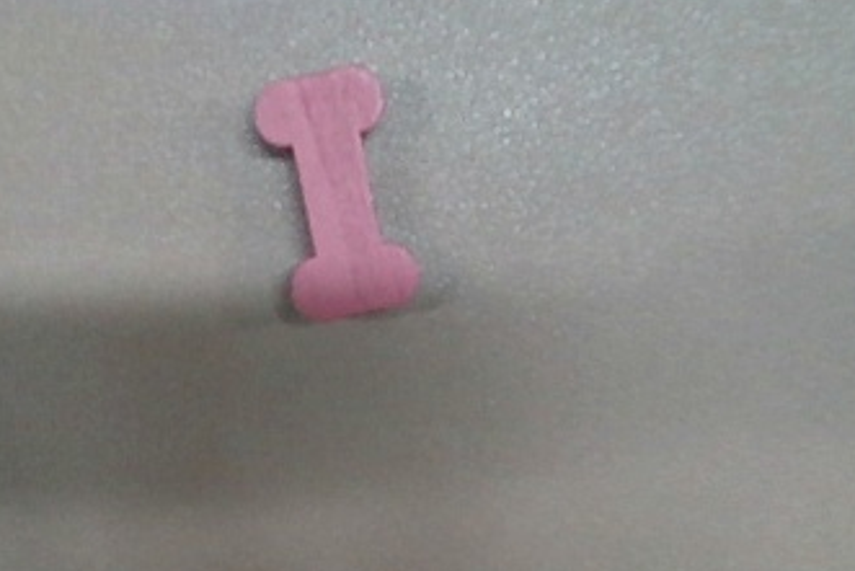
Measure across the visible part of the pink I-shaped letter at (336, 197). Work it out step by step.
Physical size ~ 3.2 cm
Edge pixels: (312, 76), (360, 314)
Apparent size = sqrt((360 - 312)**2 + (314 - 76)**2) = 243 px
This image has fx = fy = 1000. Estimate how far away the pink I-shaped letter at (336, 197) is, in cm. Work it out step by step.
Depth = focal length * physical size / apparent size = 1000 * 3.2 / 243 = 13.2 cm
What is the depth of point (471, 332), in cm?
14.3
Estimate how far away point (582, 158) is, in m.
0.140
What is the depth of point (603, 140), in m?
0.139
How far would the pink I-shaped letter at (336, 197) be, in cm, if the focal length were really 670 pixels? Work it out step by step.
Depth = focal length * physical size / apparent size = 670 * 3.2 / 243 = 8.8 cm
